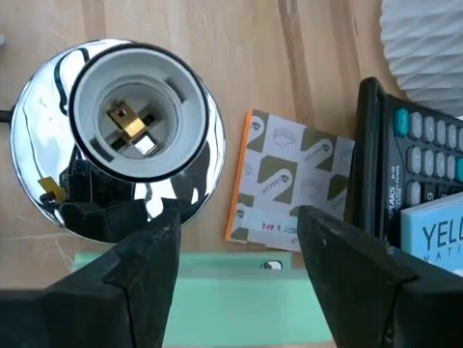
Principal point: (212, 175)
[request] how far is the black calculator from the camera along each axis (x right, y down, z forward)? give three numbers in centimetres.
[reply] 12.3, -1.5, 18.8
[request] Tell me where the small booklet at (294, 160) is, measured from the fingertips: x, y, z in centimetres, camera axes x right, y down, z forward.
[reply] 3.9, -2.7, 7.8
